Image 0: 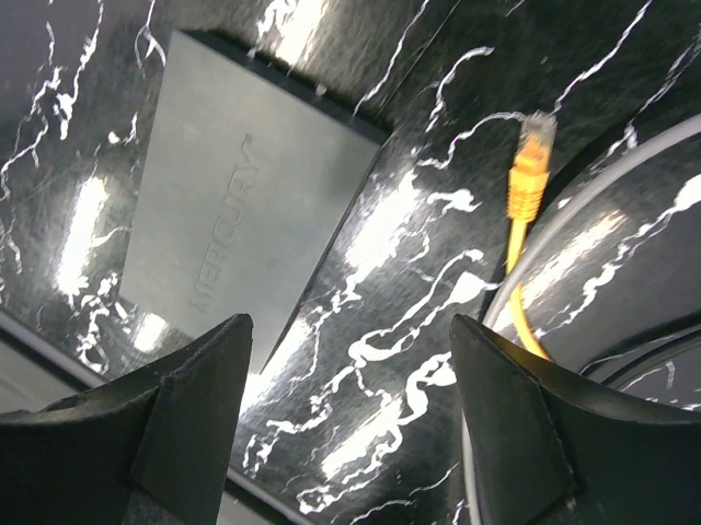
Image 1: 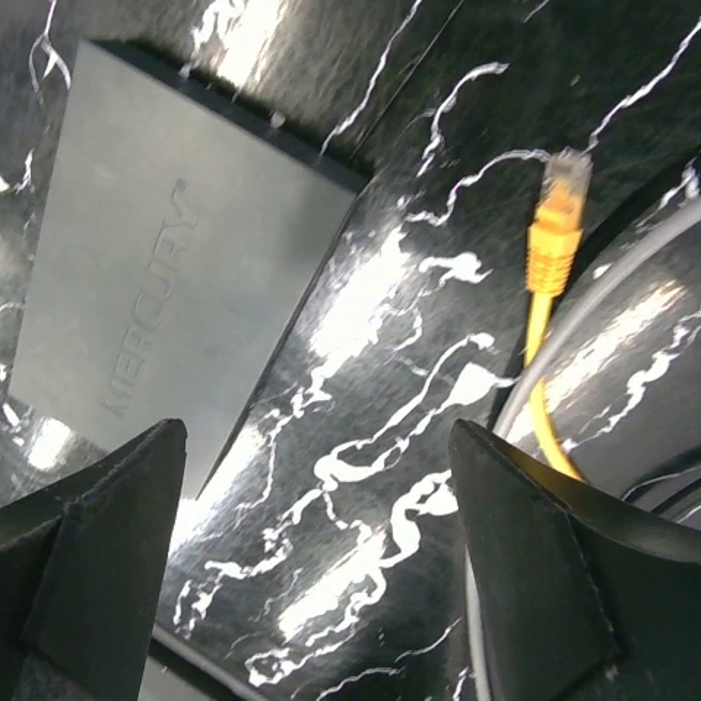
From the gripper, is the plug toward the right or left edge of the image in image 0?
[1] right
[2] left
[1] right

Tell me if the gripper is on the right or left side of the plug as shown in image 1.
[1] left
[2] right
[1] left

